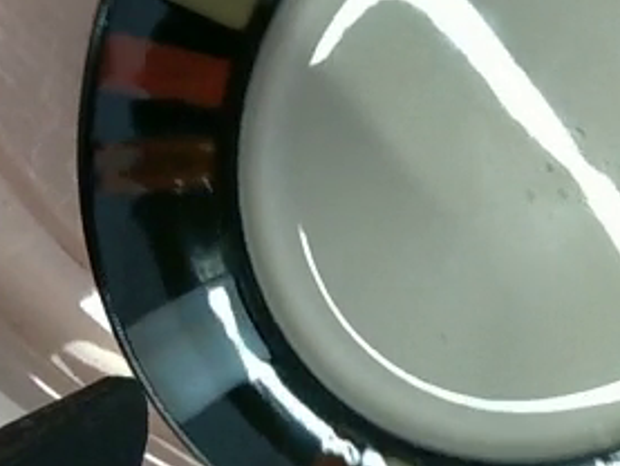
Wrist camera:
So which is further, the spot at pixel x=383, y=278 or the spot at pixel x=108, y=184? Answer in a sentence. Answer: Between the spot at pixel x=383, y=278 and the spot at pixel x=108, y=184, the greater distance from the camera belongs to the spot at pixel x=383, y=278.
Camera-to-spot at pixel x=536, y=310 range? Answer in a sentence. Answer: The z-distance from the camera to the spot at pixel x=536, y=310 is 23.4cm.
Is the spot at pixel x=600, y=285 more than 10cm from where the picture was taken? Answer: Yes.
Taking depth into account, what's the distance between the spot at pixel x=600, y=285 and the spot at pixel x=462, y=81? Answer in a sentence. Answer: The spot at pixel x=600, y=285 and the spot at pixel x=462, y=81 are 6.9cm apart.
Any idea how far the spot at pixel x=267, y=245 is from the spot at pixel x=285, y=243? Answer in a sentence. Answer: The Euclidean distance from the spot at pixel x=267, y=245 to the spot at pixel x=285, y=243 measures 0.5cm.
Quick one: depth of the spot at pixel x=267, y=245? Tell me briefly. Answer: The depth at the spot at pixel x=267, y=245 is 21.9cm.
